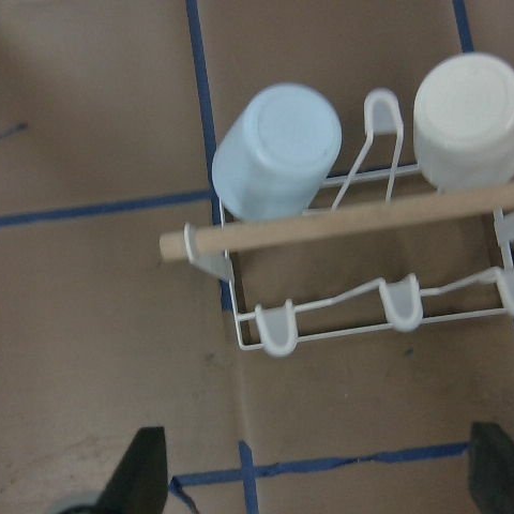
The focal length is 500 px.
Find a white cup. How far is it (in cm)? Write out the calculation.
Position in the image: (277, 154)
Edge pixels: (231, 127), (321, 181)
Apparent size = sqrt((321 - 231)^2 + (181 - 127)^2) = 105 px
Actual size: about 6.1 cm
Depth = focal length * actual size / apparent size = 500 * 6.1 / 105 = 29.0 cm
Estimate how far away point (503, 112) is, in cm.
27.2
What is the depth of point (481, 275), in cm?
40.6
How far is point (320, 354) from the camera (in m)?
0.414
